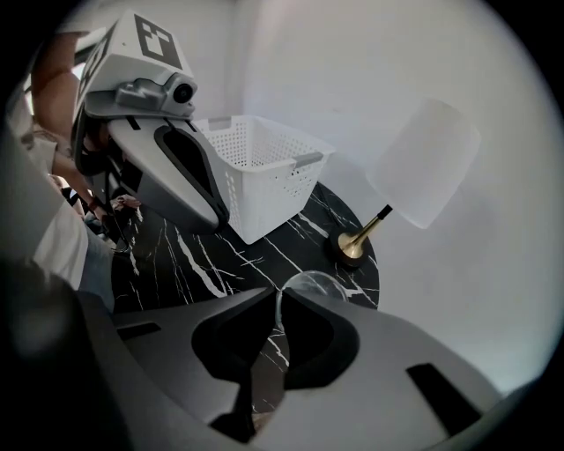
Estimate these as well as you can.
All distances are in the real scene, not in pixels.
Tell me the distance between the spot at pixel (344, 107) and the spot at pixel (249, 186).
Answer:
Roughly 470 millimetres
Compute the norm of the vector from the spot at pixel (173, 206) to the spot at pixel (266, 105).
Answer:
Roughly 870 millimetres
What's farther from the viewpoint: the spot at pixel (173, 206) or the spot at pixel (344, 107)?
Answer:
The spot at pixel (344, 107)
Range to the spot at pixel (265, 114)?
Answer:
Roughly 651 millimetres
What is the true 3D distance from the spot at pixel (265, 114) to the spot at pixel (193, 235)?
Answer:
Roughly 774 millimetres
